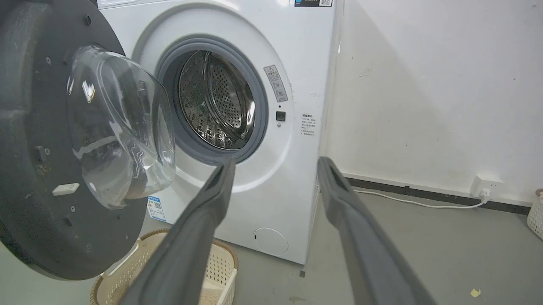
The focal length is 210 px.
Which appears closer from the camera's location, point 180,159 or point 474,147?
point 180,159

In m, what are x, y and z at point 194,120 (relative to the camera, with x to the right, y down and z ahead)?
(-0.252, -0.098, 0.687)

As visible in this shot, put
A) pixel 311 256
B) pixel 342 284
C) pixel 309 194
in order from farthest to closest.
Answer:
pixel 311 256, pixel 342 284, pixel 309 194

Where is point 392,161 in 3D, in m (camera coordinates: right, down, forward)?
(0.554, 0.051, 0.951)

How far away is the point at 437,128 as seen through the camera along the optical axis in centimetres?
84.1

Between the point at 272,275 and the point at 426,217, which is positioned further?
the point at 426,217

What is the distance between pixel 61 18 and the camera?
0.259m

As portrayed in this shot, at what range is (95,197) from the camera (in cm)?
28.4

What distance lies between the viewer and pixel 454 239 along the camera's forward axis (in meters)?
0.746

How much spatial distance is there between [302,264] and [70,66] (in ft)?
2.390

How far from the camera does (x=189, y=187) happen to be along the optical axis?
65.8 centimetres

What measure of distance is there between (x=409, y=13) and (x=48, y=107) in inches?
39.46

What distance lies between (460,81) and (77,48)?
109.6 cm

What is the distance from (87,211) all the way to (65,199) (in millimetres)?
39

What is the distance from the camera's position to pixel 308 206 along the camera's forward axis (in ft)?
1.762

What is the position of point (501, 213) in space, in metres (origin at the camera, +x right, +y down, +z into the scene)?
(1.002, 0.276, 0.854)

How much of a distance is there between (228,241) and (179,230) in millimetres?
703

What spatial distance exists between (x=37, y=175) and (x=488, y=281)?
3.470 ft

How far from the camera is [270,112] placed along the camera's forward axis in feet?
1.615

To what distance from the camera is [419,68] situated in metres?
0.781

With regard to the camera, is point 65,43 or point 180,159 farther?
point 180,159

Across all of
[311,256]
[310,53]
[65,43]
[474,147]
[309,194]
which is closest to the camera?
[65,43]

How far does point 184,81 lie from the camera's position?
2.138 feet
